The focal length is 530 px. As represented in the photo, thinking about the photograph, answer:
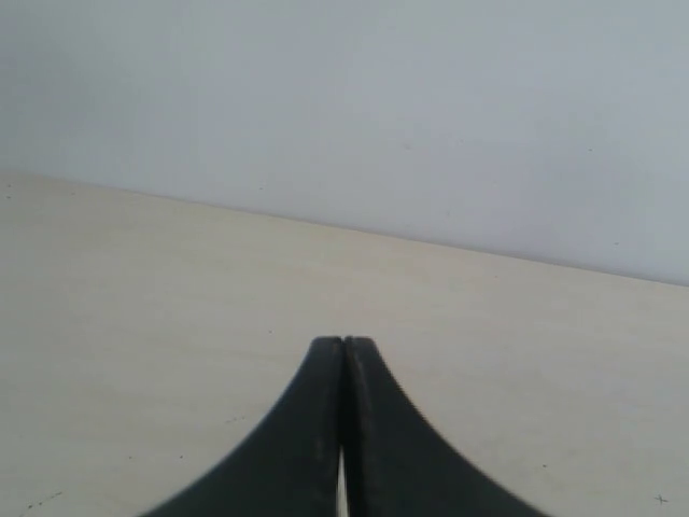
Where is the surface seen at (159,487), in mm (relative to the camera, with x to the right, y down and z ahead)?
(-110, 152, 321)

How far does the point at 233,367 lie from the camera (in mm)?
425

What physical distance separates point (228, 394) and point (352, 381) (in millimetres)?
329

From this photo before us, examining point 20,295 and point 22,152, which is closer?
point 20,295

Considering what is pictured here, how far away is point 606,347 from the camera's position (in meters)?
0.572

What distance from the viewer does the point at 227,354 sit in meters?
0.436

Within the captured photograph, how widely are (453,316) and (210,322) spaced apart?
0.254 meters

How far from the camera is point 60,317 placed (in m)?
0.437

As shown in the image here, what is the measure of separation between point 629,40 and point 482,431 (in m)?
0.477

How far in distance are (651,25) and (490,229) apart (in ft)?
0.984

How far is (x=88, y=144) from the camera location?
0.642 m

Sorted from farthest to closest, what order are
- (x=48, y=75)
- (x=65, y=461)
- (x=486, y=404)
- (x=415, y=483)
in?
(x=48, y=75) > (x=486, y=404) > (x=65, y=461) > (x=415, y=483)

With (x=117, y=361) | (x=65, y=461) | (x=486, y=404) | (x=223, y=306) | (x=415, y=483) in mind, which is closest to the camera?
(x=415, y=483)

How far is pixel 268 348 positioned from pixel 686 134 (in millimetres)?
587

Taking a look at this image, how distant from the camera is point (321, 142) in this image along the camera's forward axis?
654 mm

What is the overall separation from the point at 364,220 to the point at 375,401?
625mm

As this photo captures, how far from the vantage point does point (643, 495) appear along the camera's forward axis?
396 mm

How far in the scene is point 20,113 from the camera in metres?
0.621

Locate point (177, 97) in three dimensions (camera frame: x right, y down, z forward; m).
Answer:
(-0.193, -0.159, 0.619)

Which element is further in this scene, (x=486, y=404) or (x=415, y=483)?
(x=486, y=404)

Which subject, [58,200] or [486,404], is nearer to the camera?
[486,404]

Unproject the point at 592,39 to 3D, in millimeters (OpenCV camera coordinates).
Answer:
(285, -223, 611)

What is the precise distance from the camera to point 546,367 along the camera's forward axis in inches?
20.27
